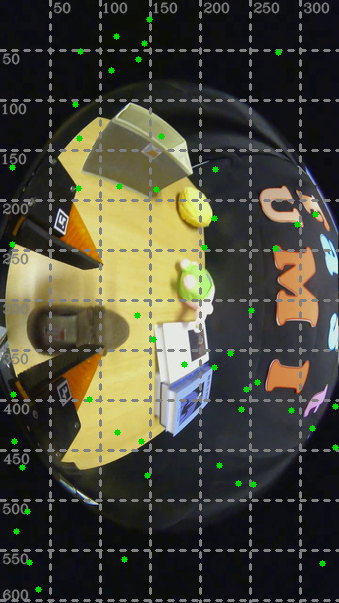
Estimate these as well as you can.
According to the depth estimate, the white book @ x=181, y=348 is 16.8 inches from the camera.
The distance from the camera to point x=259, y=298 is 21.5 inches.
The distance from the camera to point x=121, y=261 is 13.1 inches.
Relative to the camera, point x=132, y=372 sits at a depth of 13.8 inches.
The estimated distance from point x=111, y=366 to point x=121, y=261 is 9.4 inches.
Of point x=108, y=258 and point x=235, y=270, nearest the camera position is point x=108, y=258.
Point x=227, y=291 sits 25.8 inches from the camera.
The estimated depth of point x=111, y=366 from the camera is 12.1 inches.
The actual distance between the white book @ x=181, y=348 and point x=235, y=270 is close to 19.0 inches.
